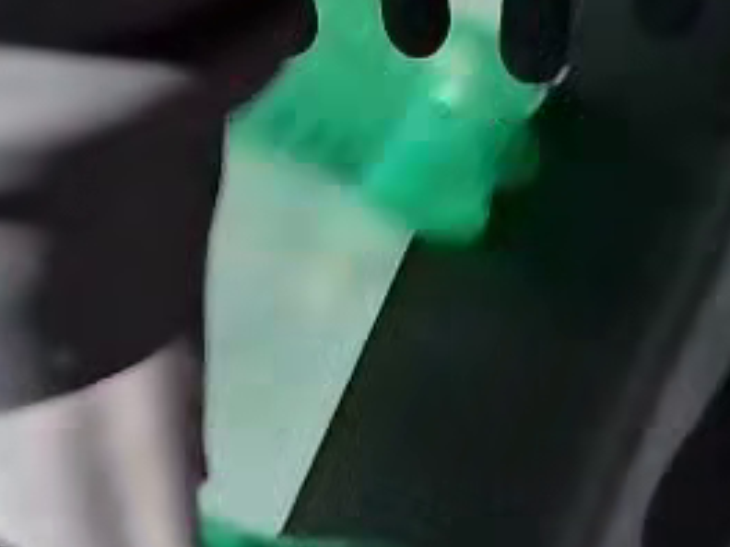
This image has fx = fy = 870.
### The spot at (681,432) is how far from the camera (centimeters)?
16.0 centimeters

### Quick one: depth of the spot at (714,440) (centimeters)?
15.2 centimeters

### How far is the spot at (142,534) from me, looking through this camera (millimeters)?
77 millimeters

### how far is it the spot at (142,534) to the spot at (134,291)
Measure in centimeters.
2.4 centimeters

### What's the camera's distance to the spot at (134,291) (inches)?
2.6 inches

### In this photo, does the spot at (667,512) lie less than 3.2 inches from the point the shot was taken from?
No

